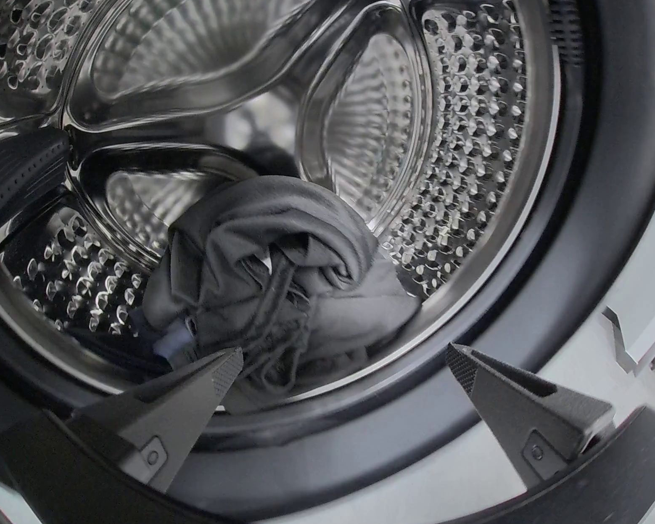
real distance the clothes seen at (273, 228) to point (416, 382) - 14 centimeters.
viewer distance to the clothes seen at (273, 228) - 12 centimeters.
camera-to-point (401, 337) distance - 16 centimeters.
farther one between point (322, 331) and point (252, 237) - Point (322, 331).
